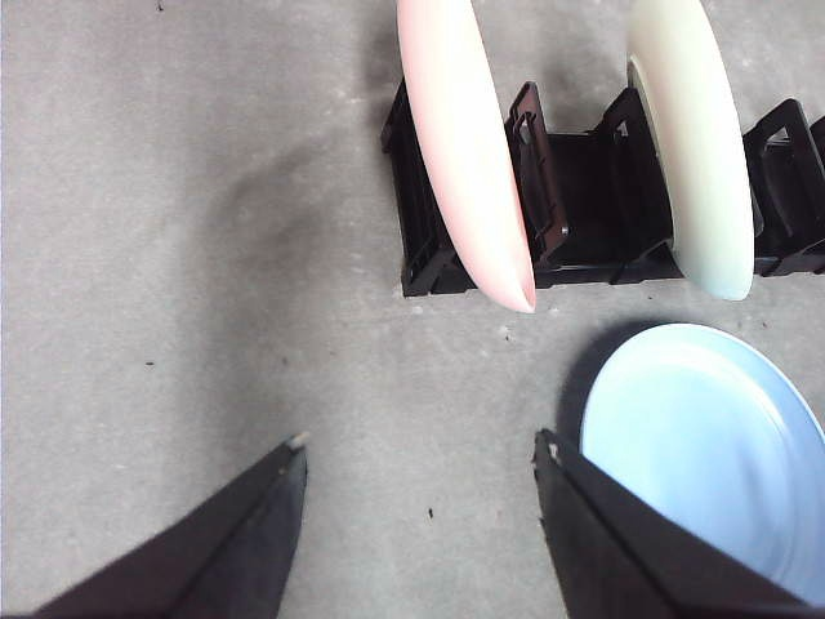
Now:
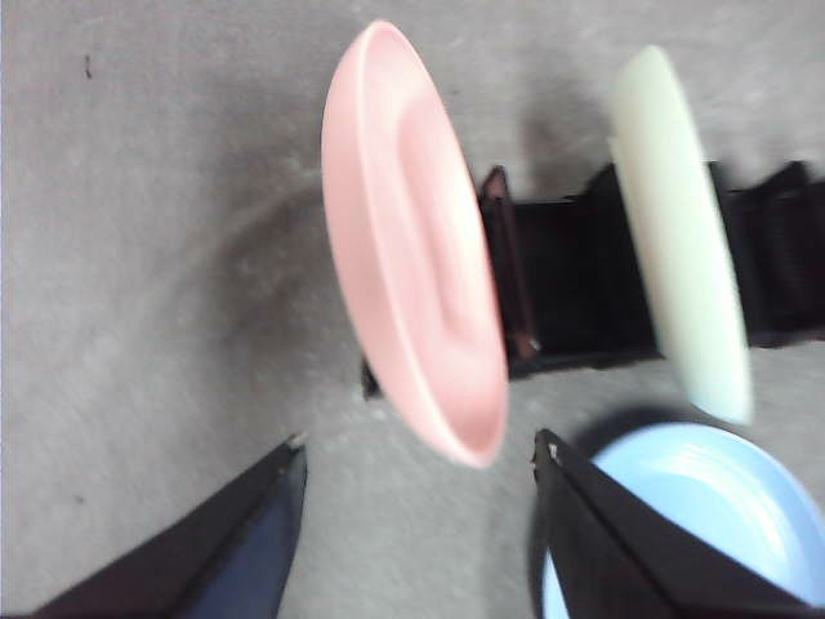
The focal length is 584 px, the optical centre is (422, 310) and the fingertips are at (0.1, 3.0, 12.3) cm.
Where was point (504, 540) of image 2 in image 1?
[529, 424]
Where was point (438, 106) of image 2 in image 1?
[477, 34]
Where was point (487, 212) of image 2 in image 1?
[515, 134]
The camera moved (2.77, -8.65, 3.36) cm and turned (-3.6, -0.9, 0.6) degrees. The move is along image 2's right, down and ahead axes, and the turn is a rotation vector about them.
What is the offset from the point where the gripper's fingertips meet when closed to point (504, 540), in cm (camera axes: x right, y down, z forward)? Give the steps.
Match in image 1: (529, 424)
Lens distortion: small
Corrected for the turn = (529, 424) rotated by (3.6, 0.9, -0.6) degrees = (538, 385)
Disparity in y = 385 - 540 = -155 px
Pixels from centre = 385 - 310 = 75 px
Depth = (focal length * move down - pixels from centre * move ahead) / disparity = (584 * (-8.65) - 75 * 3.36) / (-155) = (-5051.6 - 252) / (-155) = -5303.6 / (-155) = 34.2 cm
Right of the camera = (x - centre x) * depth / focal length = (504 - 422) * 34.2 / 584 = 4.8 cm
Down from the camera = (y - centre y) * depth / focal length = (540 - 310) * 34.2 / 584 = 13.5 cm
From the fingertips = (right, down, depth) - fingertips = (4.8, 13.5, 34.2) - (0.1, 3.0, 12.3) = (4.7, 10.5, 21.9) cm
Would closing now pinch that exact spot? no
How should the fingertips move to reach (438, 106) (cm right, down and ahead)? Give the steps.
Match in image 1: (477, 34)
Lens distortion: small
Corrected for the turn = (477, 34) rotated by (3.6, 0.9, -0.6) degrees = (485, -13)
Disparity in y = -13 - 106 = -119 px
Pixels from centre = -13 - 310 = -323 px
Depth = (focal length * move down - pixels from centre * move ahead) / disparity = (584 * (-8.65) - (-323) * 3.36) / (-119) = (-5051.6 - (-1085.28)) / (-119) = -3966.32 / (-119) = 33.3 cm
Right of the camera = (x - centre x) * depth / focal length = (438 - 422) * 33.3 / 584 = 0.9 cm
Down from the camera = (y - centre y) * depth / focal length = (106 - 310) * 33.3 / 584 = -11.6 cm
From the fingertips = (right, down, depth) - fingertips = (0.9, -11.6, 33.3) - (0.1, 3.0, 12.3) = (0.8, -14.6, 21.0) cm
Would closing now pinch that exact spot? no
